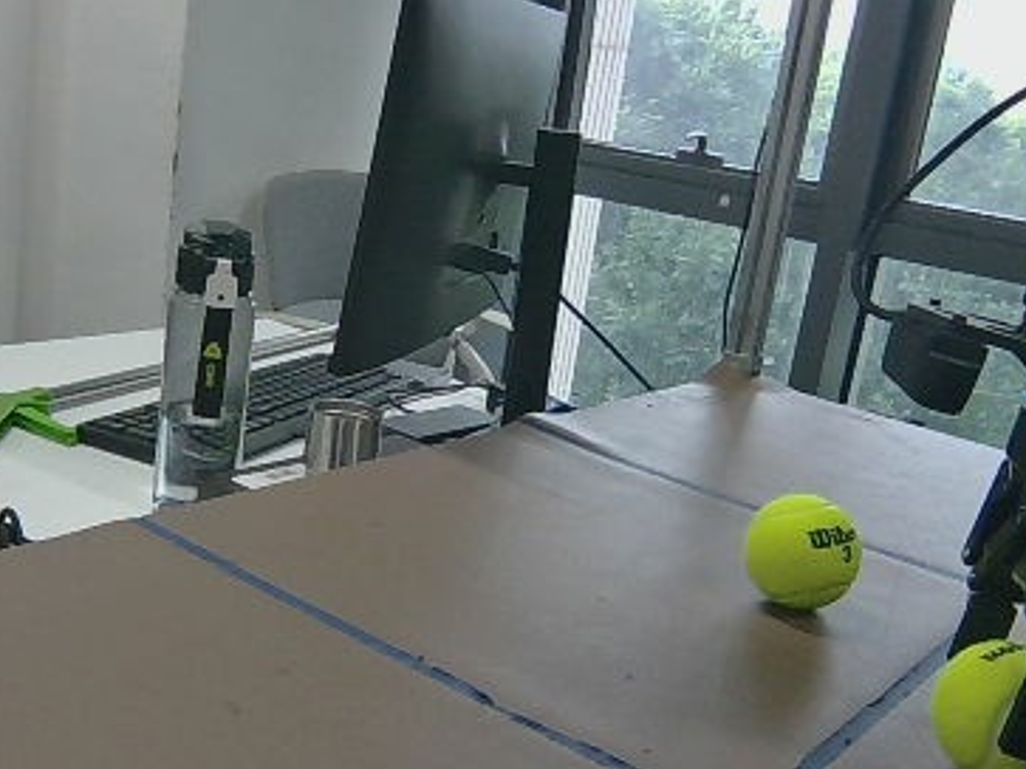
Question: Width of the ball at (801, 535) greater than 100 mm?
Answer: No.

